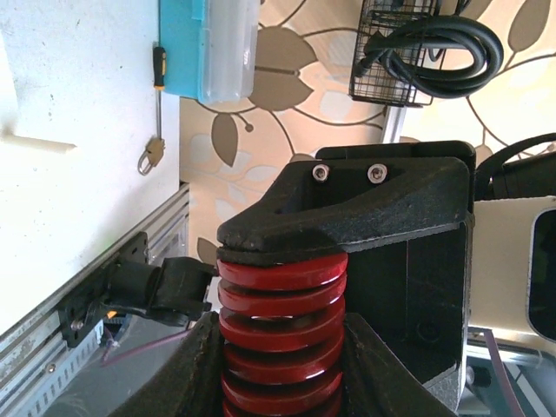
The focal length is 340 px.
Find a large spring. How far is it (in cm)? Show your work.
Pixel: (282, 312)
Edge pixels: (223, 335), (343, 335)
Span in the image = 343 - 223 = 120 px
True span ~ 2.7 cm
Depth = focal length * true span / span in the image = 340 * 2.7 / 120 = 7.7 cm
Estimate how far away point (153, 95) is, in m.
0.531
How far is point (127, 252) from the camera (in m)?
0.501
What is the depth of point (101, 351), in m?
0.488
